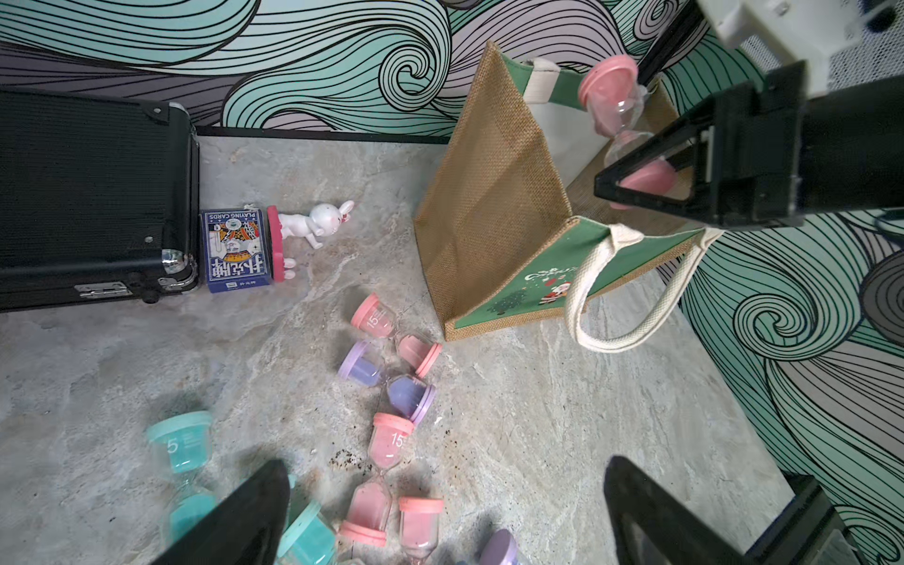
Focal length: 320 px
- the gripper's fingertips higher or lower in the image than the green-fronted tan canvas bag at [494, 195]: lower
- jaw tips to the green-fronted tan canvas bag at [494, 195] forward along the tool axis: 9.3 in
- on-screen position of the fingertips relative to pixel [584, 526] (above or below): above
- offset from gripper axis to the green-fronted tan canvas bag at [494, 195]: right 1.8 in and up 1.1 in
